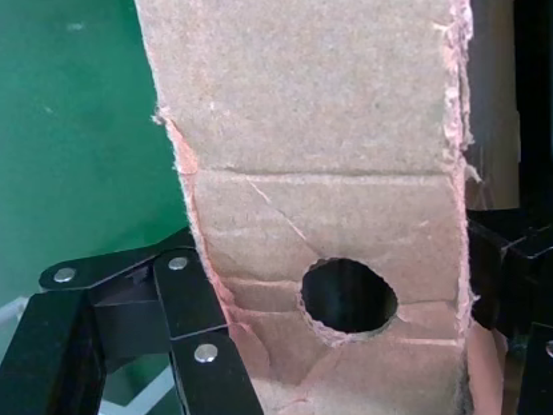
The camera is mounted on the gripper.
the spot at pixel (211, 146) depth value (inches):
4.3
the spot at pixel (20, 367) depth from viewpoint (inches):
3.9
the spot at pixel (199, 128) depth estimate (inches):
4.3
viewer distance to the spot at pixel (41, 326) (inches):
4.2
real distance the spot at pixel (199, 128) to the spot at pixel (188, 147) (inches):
0.2
